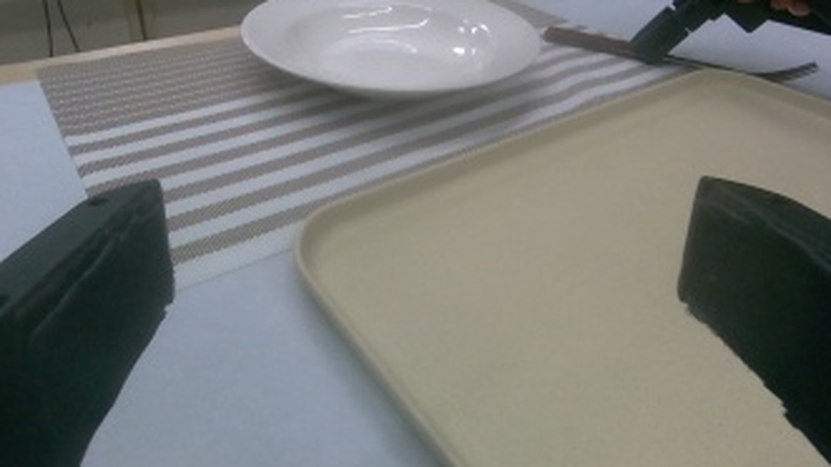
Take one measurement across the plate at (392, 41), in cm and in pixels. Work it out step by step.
True size ≈ 20.5 cm
Edges: (244, 40), (538, 40)
Apparent size = 538 − 244 = 294 px
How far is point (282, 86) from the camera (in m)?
0.38
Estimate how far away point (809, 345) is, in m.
0.07
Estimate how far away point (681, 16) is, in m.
0.41
